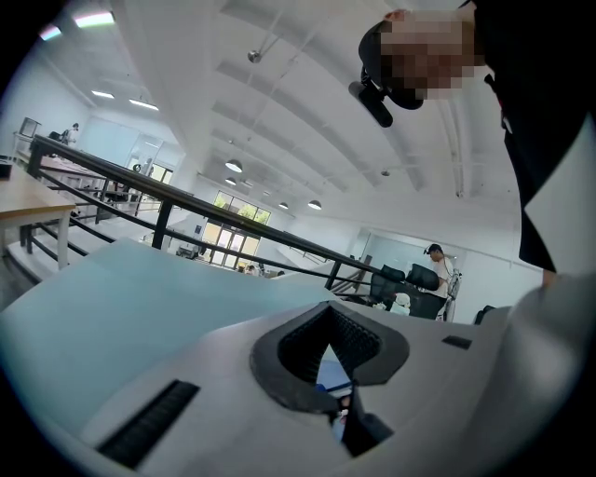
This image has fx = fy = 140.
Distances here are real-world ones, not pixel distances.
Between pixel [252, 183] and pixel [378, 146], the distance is five hundred seventy-two centimetres.
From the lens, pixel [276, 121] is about three hundred twenty-eight centimetres away.
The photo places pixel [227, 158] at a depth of five hundred sixty-three centimetres.
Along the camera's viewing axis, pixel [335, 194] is five hundred eighty-eight centimetres out.
